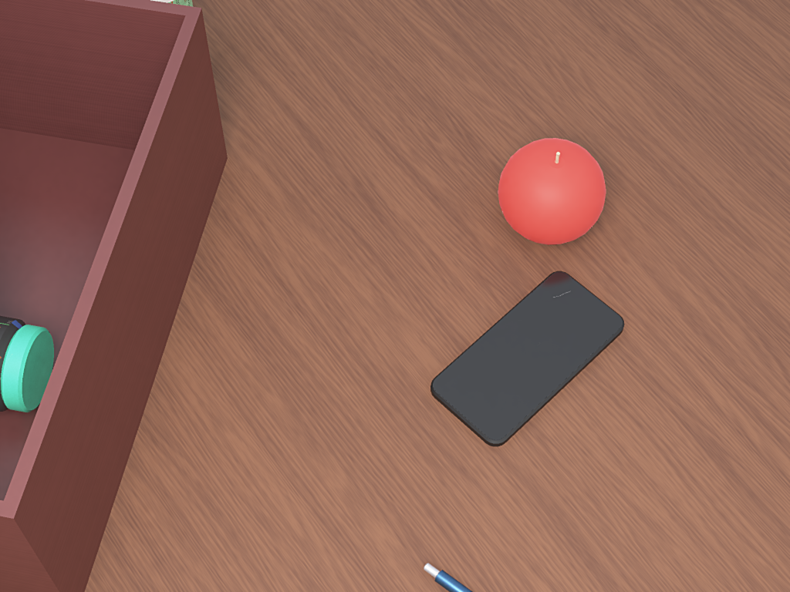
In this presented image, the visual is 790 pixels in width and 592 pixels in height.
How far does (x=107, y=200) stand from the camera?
3.472 feet

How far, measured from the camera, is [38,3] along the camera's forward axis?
0.95m

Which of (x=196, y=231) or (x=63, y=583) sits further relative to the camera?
(x=196, y=231)

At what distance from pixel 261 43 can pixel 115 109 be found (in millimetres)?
160

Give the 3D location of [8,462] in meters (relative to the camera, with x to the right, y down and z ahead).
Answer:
(-0.266, 0.114, 0.944)

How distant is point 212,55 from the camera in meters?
1.14

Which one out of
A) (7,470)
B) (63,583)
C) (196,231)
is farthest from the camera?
(196,231)

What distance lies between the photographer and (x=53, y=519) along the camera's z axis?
811 millimetres

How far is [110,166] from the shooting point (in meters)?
1.07

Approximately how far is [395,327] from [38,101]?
1.076 ft

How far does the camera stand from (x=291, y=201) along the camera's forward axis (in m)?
1.06

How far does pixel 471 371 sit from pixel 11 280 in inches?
13.75

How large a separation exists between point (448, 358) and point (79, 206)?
310 millimetres

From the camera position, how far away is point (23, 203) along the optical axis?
3.468 feet

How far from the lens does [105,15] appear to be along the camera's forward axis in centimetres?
95.1

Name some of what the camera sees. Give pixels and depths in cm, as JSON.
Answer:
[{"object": "phone", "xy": [526, 358], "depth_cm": 98.0}, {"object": "plug", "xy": [445, 580], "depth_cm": 89.4}]

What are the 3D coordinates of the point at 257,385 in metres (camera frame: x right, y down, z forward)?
(-0.098, 0.064, 0.978)

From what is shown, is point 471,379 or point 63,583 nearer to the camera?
point 63,583
